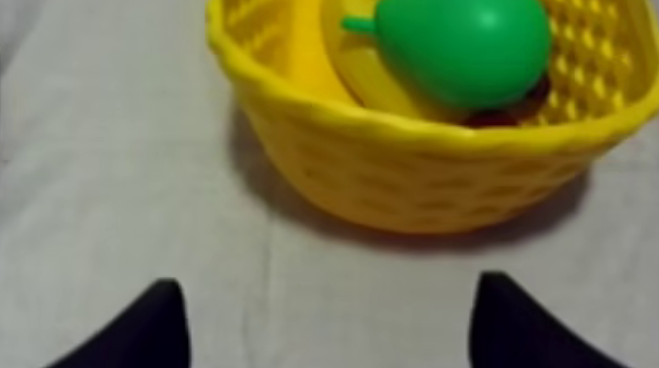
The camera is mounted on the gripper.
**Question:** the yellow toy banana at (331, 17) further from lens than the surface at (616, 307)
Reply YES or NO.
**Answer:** YES

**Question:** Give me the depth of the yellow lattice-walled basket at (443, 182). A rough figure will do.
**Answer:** 23 centimetres

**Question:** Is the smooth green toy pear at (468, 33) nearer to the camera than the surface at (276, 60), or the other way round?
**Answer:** the smooth green toy pear at (468, 33)

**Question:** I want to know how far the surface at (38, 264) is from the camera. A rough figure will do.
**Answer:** 28 centimetres

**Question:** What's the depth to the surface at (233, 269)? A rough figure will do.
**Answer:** 28 centimetres

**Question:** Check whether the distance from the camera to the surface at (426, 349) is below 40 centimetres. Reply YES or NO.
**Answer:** YES

